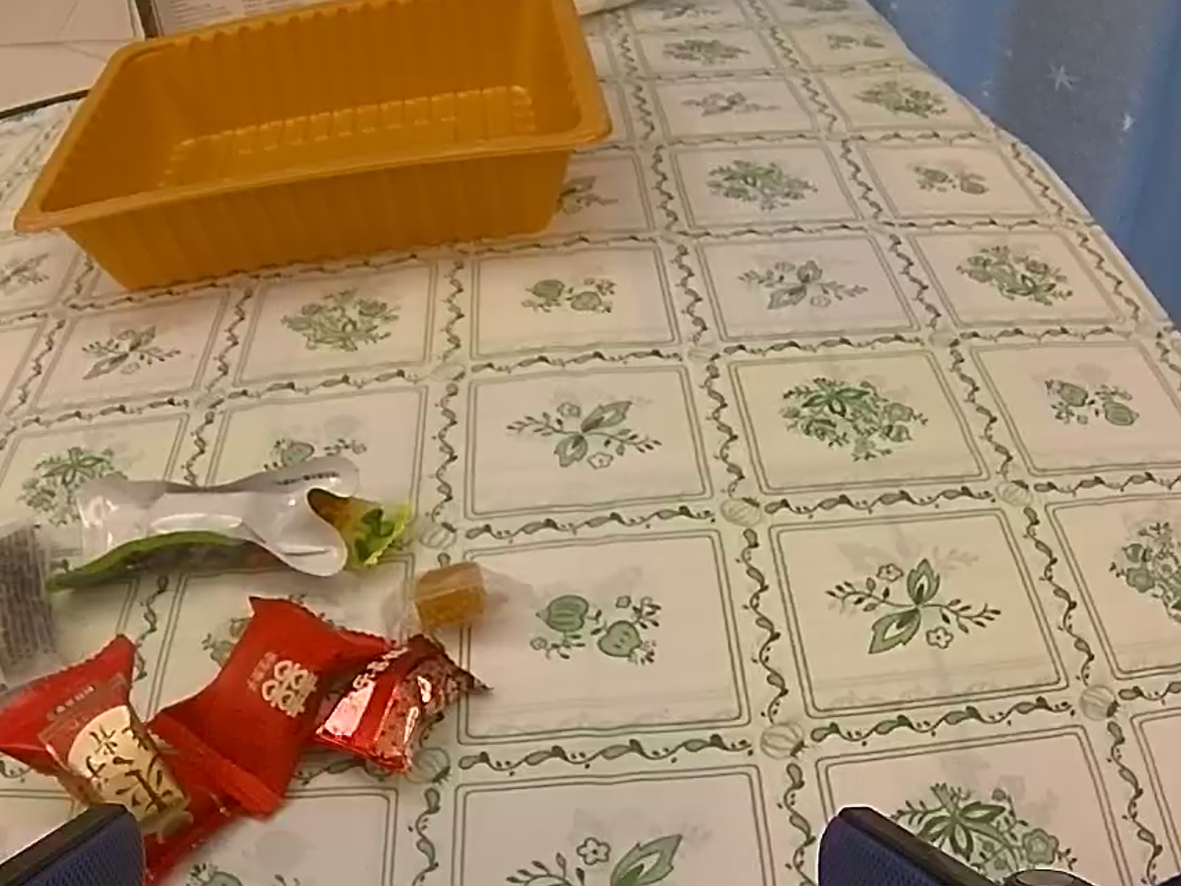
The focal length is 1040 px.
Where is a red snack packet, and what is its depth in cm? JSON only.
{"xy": [242, 731], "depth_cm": 29.1}
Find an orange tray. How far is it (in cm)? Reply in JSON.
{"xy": [403, 118], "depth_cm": 56.0}
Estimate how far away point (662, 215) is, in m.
0.47
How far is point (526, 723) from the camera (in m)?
0.30
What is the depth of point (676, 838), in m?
0.27
